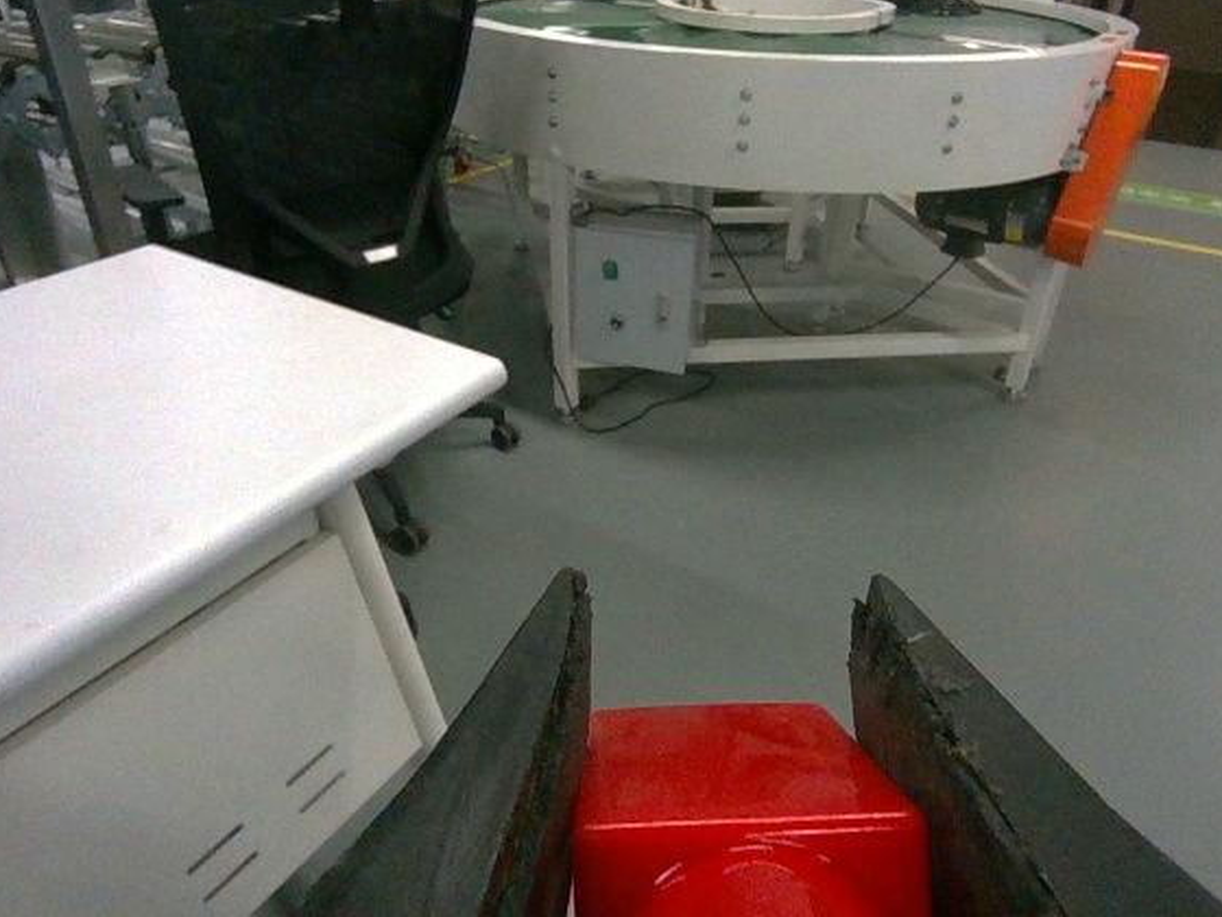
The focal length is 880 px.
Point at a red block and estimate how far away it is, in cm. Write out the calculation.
Pixel: (749, 811)
Edges: (579, 810), (917, 810)
Span in the image = 917 − 579 = 338 px
Actual span ≈ 3.1 cm
Distance = focal length × actual span / span in the image = 880 × 3.1 / 338 = 8.1 cm
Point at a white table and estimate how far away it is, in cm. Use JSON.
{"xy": [118, 437], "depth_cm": 61.7}
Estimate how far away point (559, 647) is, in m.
0.082
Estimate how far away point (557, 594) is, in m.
0.091
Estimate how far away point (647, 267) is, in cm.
181.0
